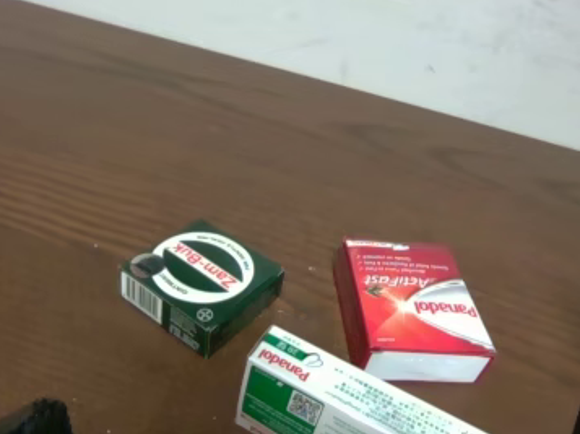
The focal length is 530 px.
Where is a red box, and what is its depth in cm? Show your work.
Pixel: (413, 324)
Endpoints: (342, 308), (478, 312)
Size in the image = √((478 − 342)² + (312 − 308)²) = 136 px
Physical size ≈ 7.7 cm
Depth = focal length × physical size / size in the image = 530 × 7.7 / 136 = 30.0 cm
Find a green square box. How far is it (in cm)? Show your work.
Pixel: (200, 283)
Endpoints: (156, 247), (251, 319)
Size in the image = √((251 − 156)² + (319 − 247)²) = 119 px
Physical size ≈ 6.5 cm
Depth = focal length × physical size / size in the image = 530 × 6.5 / 119 = 28.9 cm
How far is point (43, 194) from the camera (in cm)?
35.1
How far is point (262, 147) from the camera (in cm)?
45.4
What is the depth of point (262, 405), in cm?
22.9
